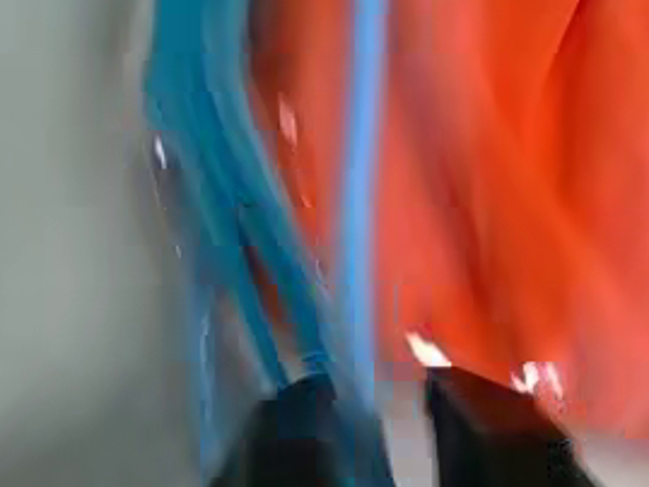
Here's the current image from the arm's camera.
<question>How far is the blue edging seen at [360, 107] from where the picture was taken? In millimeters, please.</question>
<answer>106 mm or so.</answer>
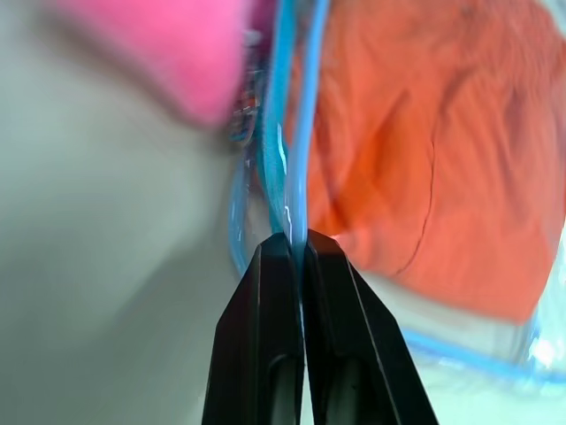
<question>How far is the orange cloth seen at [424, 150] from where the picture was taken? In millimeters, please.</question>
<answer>137 mm or so.</answer>
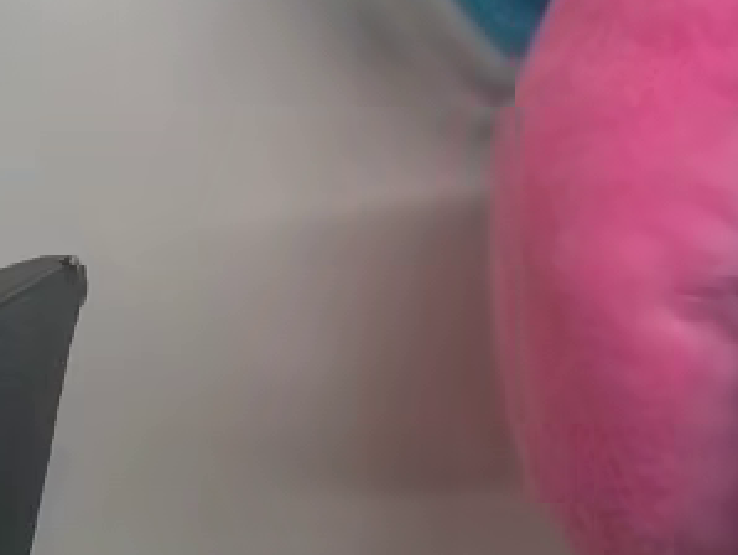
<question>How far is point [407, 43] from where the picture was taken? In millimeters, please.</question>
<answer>148 mm or so.</answer>
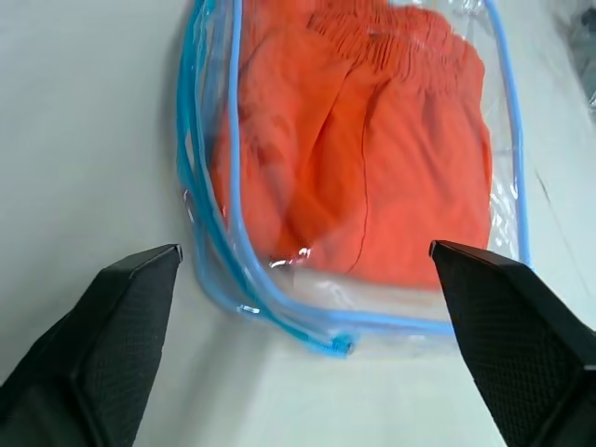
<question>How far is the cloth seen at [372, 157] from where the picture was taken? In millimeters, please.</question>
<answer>162 mm or so.</answer>
